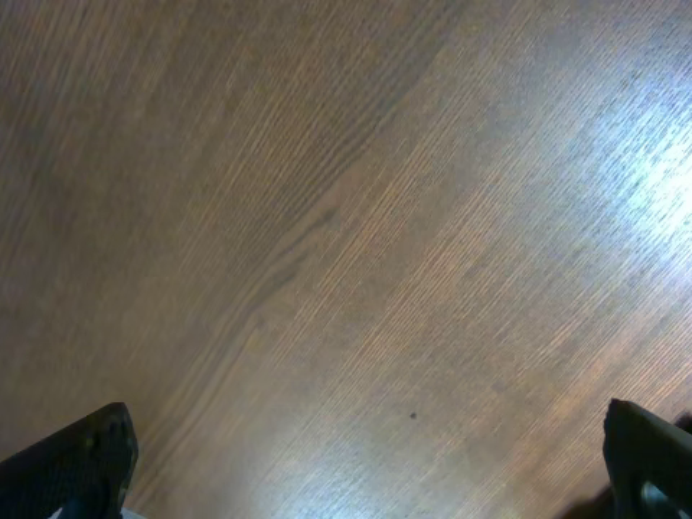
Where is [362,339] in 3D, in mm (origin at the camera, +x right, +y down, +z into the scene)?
(12, 58, 337)

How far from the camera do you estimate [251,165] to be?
29.9 centimetres

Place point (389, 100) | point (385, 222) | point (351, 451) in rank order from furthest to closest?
point (351, 451)
point (385, 222)
point (389, 100)

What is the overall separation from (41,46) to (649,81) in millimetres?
363

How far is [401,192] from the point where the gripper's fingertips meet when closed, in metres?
0.222

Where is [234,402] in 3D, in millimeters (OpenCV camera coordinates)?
(-86, 110, 362)

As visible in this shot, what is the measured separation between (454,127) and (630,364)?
21.6cm

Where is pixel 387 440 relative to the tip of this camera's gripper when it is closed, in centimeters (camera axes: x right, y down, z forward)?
(3.0, 10.8, 27.2)

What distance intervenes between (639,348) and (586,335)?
4.1 cm

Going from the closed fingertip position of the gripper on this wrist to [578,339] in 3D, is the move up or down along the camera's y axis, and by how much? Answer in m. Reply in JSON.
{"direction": "down", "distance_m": 0.023}

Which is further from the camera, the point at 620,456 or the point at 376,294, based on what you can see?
the point at 376,294

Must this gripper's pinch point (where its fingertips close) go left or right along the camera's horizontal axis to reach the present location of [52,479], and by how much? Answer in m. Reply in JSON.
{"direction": "left", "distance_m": 0.049}

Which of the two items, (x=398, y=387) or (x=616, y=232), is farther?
(x=398, y=387)

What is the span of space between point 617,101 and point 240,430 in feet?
1.150

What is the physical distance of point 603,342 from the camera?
0.328 metres

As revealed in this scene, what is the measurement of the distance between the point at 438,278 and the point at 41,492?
270 millimetres

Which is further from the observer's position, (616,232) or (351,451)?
(351,451)

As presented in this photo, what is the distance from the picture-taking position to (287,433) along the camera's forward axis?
0.369m

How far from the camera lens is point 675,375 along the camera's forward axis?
33.4cm

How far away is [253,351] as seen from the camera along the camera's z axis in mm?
345

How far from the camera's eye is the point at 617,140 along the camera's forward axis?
0.281m

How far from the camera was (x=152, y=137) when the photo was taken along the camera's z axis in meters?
0.297

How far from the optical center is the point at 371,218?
0.307 m

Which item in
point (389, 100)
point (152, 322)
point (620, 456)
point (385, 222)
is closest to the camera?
point (620, 456)

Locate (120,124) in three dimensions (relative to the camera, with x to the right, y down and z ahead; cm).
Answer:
(-14.1, -8.5, 29.5)

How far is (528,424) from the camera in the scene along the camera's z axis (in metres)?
0.355

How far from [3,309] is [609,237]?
0.428 metres
